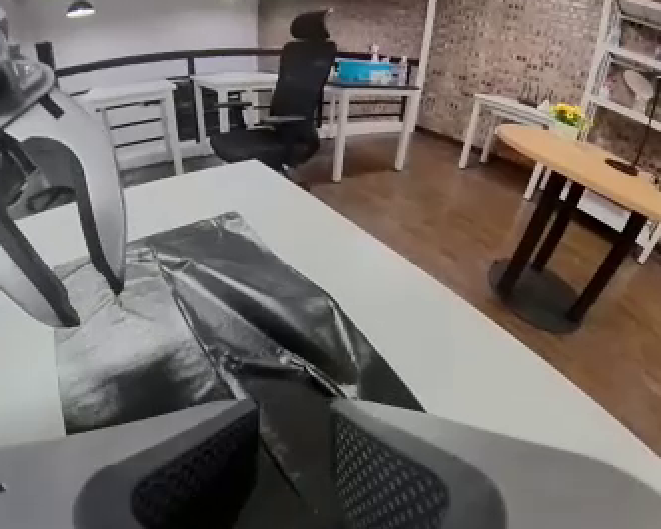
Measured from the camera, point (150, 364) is 7.7in away.
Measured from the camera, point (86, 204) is 5.0in away.
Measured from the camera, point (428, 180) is 101.1in away.
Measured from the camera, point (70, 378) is 6.7in away.
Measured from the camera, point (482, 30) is 106.3in away.
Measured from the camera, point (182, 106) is 102.4in away.
